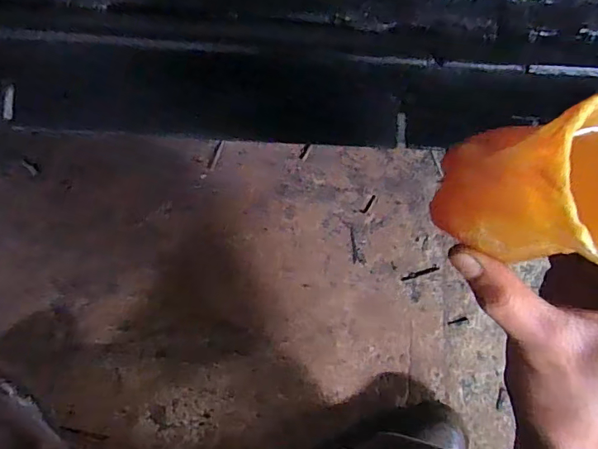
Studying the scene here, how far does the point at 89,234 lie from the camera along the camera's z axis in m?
0.569

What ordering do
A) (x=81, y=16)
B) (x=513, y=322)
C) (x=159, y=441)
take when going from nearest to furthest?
(x=513, y=322) → (x=81, y=16) → (x=159, y=441)

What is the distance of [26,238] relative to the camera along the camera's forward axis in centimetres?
57.2

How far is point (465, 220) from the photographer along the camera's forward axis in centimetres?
19.2

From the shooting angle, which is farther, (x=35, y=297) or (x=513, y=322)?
(x=35, y=297)

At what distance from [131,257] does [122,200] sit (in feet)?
0.224

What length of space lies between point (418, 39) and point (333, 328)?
1.163 ft

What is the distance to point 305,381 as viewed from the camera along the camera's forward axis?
567 millimetres

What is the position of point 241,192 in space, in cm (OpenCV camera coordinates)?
(-6.9, -3.9, 58.1)

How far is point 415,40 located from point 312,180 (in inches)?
10.61

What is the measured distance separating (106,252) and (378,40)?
40.4 centimetres

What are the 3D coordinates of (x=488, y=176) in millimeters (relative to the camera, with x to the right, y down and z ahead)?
(73, -18, 178)

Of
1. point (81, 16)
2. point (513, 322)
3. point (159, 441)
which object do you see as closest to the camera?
point (513, 322)

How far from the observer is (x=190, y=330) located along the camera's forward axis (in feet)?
1.878

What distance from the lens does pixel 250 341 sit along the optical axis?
1.870ft

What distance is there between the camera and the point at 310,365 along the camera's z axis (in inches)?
22.40

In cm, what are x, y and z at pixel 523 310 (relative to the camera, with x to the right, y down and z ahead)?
(9.6, 3.7, 19.4)

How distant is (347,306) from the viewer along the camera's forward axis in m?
0.570

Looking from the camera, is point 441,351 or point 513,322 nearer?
point 513,322

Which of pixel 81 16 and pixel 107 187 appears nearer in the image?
pixel 81 16

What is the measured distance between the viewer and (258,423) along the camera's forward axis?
22.00 inches

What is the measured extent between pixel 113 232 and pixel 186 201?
9.2cm

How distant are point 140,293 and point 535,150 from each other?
50.6cm
